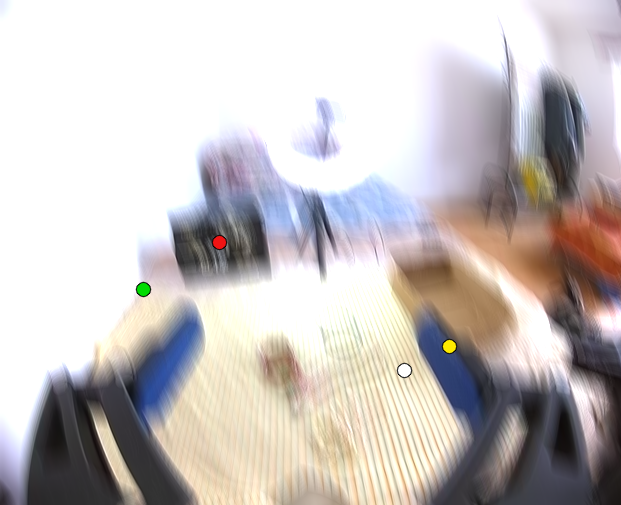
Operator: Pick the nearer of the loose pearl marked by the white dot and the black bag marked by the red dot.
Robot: Comparing the loose pearl marked by the white dot and the black bag marked by the red dot, the smaller distance from the camera belongs to the loose pearl.
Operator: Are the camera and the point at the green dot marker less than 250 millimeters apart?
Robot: no
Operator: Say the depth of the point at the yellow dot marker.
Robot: Judging by eye, the point at the yellow dot marker is 80 millimeters from the camera.
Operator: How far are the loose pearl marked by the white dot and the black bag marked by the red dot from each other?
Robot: From the loose pearl marked by the white dot to the black bag marked by the red dot it is 489 millimeters.
